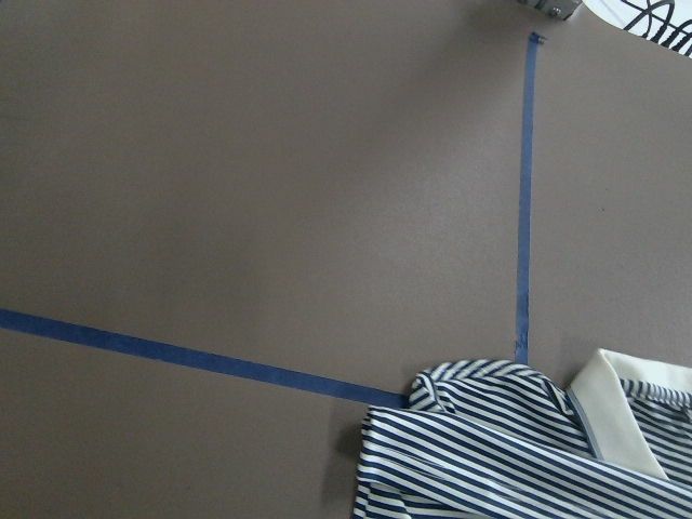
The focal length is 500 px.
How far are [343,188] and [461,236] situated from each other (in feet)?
0.302

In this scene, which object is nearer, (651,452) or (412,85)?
(651,452)

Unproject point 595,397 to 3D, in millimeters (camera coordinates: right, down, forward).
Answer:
(169, 92, 342)

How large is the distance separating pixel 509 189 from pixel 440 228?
7.4 cm

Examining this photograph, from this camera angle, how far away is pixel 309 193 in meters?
0.343

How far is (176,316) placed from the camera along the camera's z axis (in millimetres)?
295

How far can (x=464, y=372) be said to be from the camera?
0.327 meters

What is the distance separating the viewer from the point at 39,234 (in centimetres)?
28.8

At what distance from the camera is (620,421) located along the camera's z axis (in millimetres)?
337

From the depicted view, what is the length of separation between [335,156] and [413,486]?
0.725ft

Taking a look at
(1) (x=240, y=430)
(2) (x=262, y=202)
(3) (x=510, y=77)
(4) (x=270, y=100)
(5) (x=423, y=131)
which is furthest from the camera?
(3) (x=510, y=77)

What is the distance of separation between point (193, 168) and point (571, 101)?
1.084ft

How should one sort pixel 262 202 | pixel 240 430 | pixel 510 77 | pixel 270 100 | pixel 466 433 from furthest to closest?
pixel 510 77, pixel 270 100, pixel 262 202, pixel 466 433, pixel 240 430

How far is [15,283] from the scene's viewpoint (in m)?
0.277

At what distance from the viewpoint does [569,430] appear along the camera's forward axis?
1.090 ft

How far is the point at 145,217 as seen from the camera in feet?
1.009

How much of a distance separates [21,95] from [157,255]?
0.134m

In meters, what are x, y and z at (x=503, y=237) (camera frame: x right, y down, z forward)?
(0.117, -0.019, 0.374)

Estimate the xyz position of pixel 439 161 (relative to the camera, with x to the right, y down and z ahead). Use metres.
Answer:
(0.070, -0.076, 0.381)

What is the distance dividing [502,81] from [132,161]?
0.303 m

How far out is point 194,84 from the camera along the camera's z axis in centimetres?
34.6

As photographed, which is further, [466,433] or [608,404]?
[608,404]

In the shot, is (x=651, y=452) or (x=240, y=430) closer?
(x=240, y=430)
